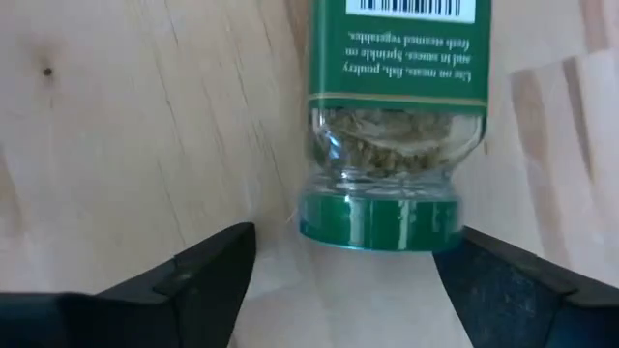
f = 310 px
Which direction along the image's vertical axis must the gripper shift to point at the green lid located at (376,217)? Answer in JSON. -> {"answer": "up"}
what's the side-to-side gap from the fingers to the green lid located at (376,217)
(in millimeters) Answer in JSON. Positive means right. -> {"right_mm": 5}
